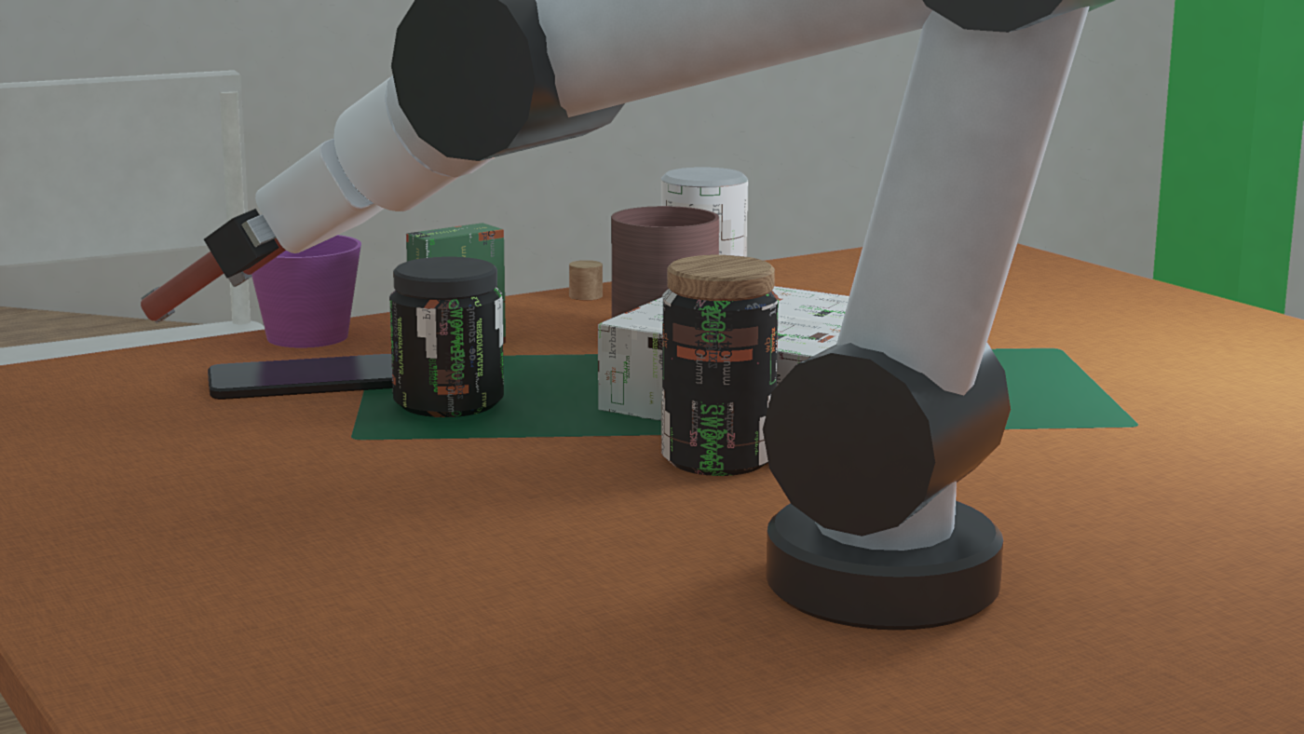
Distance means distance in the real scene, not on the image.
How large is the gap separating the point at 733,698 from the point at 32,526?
459mm

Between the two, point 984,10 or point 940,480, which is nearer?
point 984,10

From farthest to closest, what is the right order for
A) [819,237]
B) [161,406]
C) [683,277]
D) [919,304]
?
[819,237]
[161,406]
[683,277]
[919,304]

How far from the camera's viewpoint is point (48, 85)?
2732mm

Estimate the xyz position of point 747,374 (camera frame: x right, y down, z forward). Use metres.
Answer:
(0.060, 0.005, 1.178)

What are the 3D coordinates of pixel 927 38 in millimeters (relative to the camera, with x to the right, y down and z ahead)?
(133, -158, 911)

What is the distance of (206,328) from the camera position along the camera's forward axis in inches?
115.00

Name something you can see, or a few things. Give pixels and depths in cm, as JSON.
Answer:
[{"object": "cylinder", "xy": [586, 279], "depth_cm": 163.4}, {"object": "jar", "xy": [446, 336], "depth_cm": 129.2}]

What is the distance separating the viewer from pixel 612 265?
149.8 cm

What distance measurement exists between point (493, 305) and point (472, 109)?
0.984 ft

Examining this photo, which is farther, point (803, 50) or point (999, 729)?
point (803, 50)

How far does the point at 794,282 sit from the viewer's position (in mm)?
1707

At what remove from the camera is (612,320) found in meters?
1.322

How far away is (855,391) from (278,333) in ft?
2.198

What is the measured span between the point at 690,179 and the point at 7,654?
80.2cm

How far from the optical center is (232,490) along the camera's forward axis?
1.169m

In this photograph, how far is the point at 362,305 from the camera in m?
4.607

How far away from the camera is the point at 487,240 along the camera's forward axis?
1469 mm
